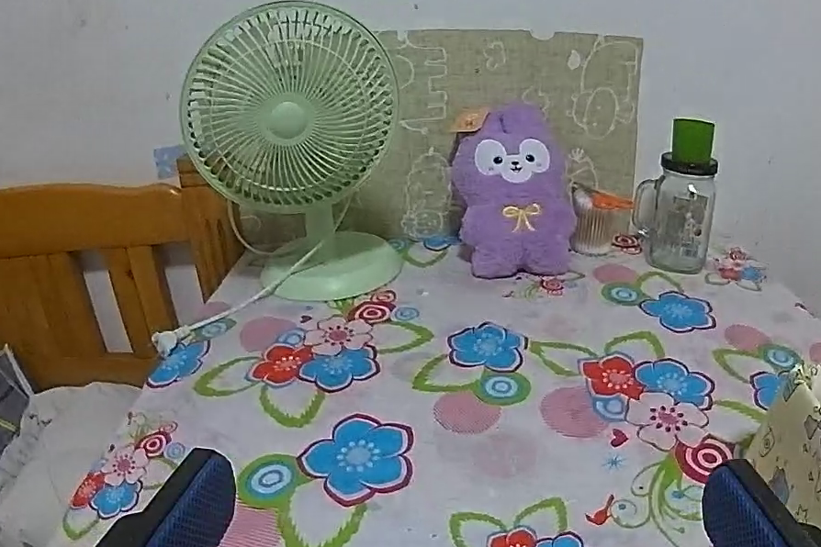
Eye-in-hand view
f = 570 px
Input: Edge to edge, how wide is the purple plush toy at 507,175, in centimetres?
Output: 12.6 centimetres or so.
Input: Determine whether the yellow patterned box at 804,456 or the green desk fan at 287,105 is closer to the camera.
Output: It looks like the yellow patterned box is nearer.
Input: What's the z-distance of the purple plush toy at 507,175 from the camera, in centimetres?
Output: Approximately 66.1 centimetres.
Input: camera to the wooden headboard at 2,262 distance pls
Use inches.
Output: It's about 28.4 inches away.
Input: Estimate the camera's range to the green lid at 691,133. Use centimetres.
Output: 61.9 centimetres.
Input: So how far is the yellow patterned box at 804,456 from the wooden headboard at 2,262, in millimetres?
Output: ~1091 millimetres
